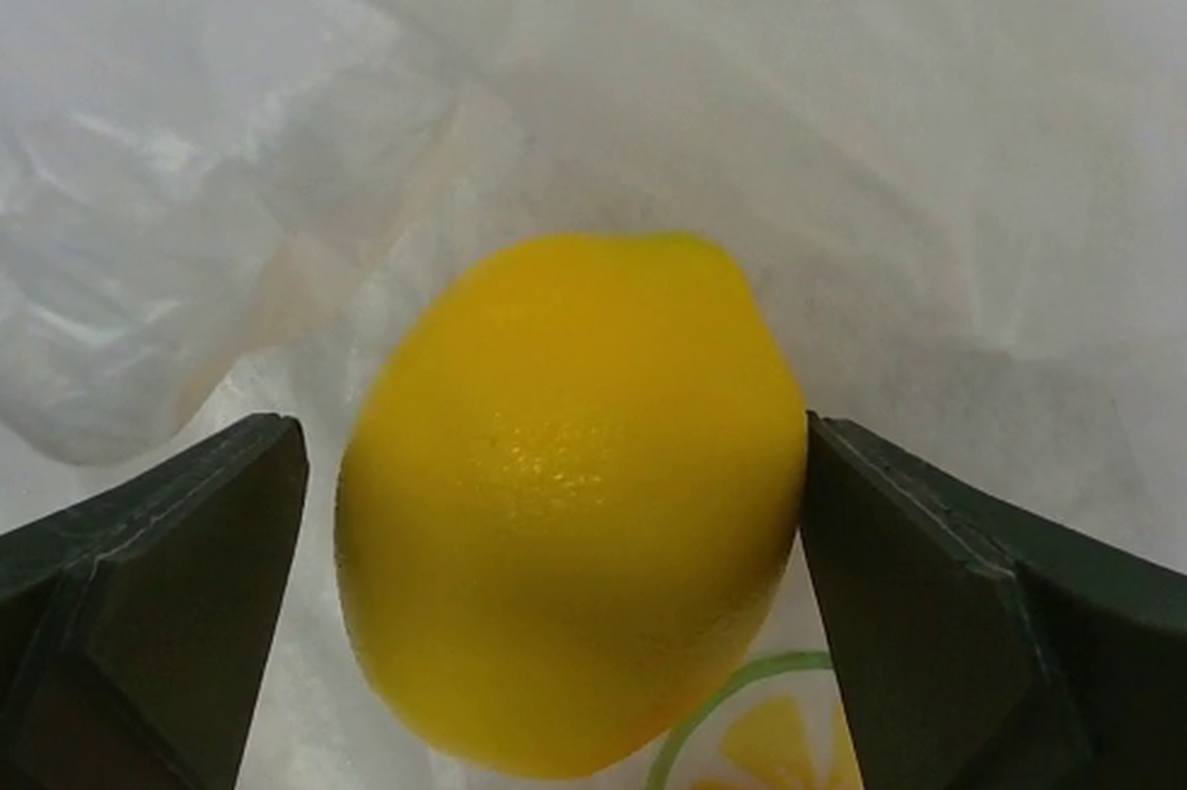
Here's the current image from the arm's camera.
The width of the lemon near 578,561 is 6.6 centimetres.
